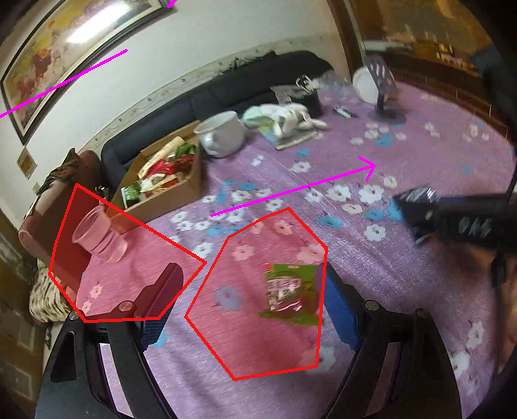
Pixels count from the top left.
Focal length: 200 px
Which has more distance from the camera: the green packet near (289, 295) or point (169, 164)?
point (169, 164)
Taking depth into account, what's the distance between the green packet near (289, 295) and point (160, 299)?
approximately 0.092 m
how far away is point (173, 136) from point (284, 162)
approximately 0.357 m
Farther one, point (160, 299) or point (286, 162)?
point (286, 162)
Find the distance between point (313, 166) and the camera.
approximately 0.245 m
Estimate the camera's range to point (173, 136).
approximately 0.487 m
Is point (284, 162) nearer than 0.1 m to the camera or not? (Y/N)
N
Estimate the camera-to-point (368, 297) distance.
approximately 0.120 m
